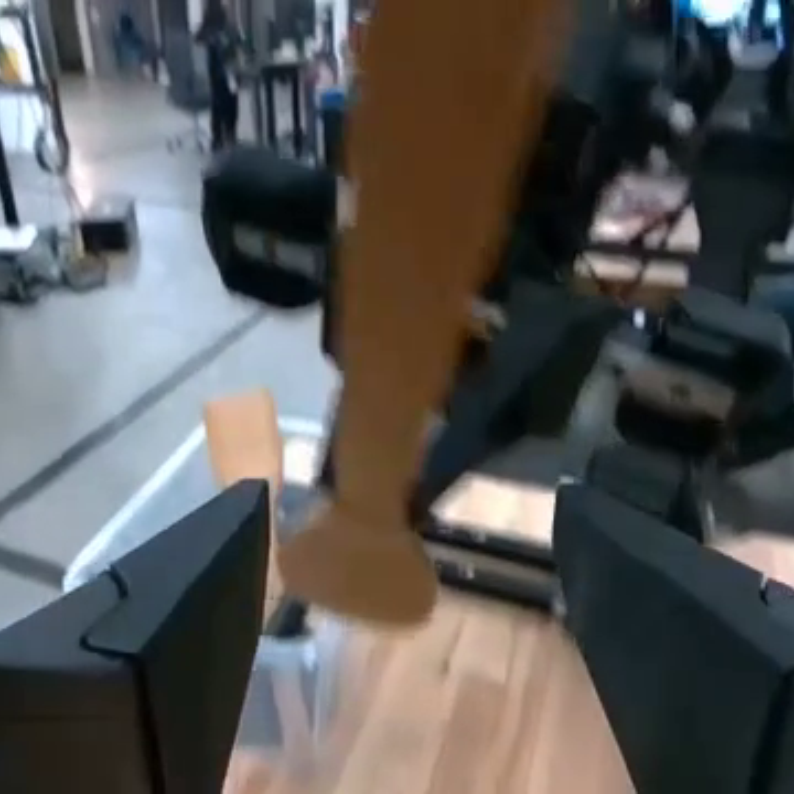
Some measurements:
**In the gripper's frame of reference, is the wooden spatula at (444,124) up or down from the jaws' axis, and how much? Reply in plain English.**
0.058 m up in the tool frame.

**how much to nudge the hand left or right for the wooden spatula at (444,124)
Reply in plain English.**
For the wooden spatula at (444,124): 0.004 m to the right.

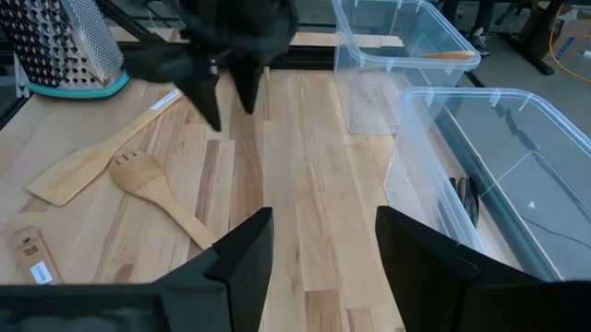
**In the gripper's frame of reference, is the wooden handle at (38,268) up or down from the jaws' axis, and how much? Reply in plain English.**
0.159 m down in the tool frame.

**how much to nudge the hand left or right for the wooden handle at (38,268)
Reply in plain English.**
For the wooden handle at (38,268): 0.294 m to the left.

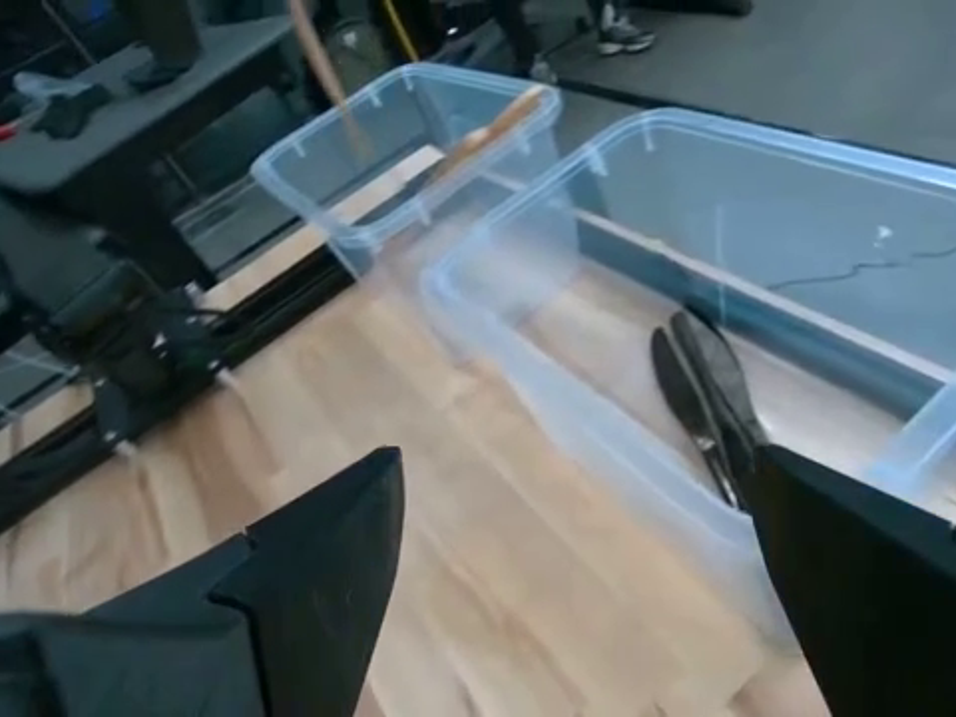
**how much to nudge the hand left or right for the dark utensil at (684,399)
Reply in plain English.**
For the dark utensil at (684,399): 0.092 m to the right.

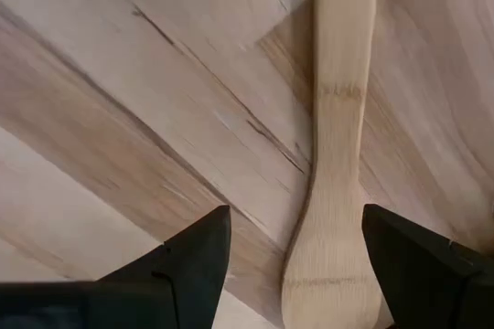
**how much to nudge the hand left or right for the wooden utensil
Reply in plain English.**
For the wooden utensil: 0.026 m to the right.

